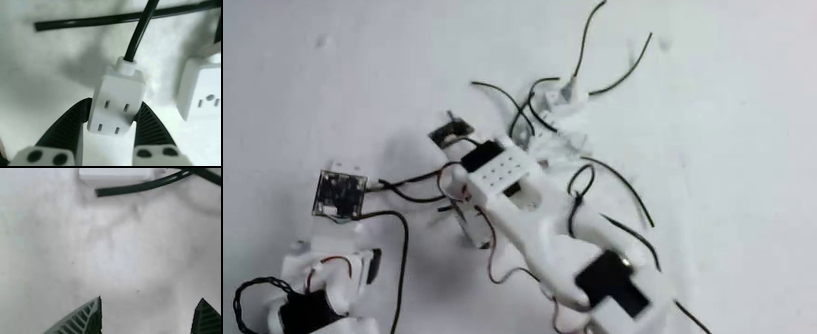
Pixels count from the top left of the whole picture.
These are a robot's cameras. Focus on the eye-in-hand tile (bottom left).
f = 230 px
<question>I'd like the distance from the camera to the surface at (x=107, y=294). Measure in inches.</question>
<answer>6.1</answer>
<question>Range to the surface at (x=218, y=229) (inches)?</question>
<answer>5.5</answer>
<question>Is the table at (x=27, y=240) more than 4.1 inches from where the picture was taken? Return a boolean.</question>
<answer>True</answer>
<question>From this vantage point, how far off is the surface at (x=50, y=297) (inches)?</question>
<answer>6.6</answer>
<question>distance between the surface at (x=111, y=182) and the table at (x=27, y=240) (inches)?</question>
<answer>3.0</answer>
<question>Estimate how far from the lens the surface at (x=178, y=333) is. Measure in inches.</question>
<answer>5.5</answer>
